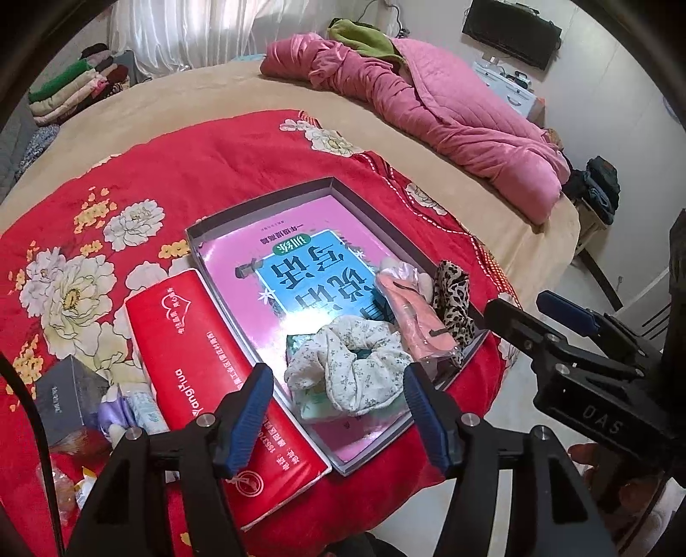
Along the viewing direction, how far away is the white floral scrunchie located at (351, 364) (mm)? 170 mm
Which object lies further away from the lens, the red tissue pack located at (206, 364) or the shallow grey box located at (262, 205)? the shallow grey box
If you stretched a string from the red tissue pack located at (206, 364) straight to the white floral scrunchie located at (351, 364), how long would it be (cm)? 9.4 cm
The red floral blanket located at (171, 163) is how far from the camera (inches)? 14.4 in
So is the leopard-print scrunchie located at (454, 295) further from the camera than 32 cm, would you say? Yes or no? no
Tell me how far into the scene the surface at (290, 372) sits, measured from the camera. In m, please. 0.173 m
